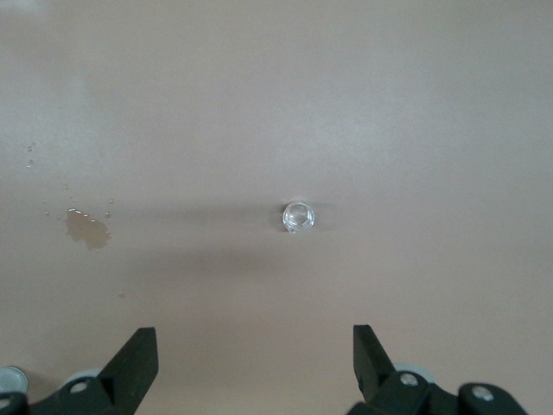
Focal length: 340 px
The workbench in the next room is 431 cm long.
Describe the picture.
A small clear round object sits on a plain pale surface near a brownish liquid spill with scattered drops, with two black gripper fingers at the bottom edge.

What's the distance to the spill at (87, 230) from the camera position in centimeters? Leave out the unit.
61.5

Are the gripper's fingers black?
Yes, the gripper's fingers are black.

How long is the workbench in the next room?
The workbench in the next room is 431 cm long.

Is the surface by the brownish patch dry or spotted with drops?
It is spotted with small drops.

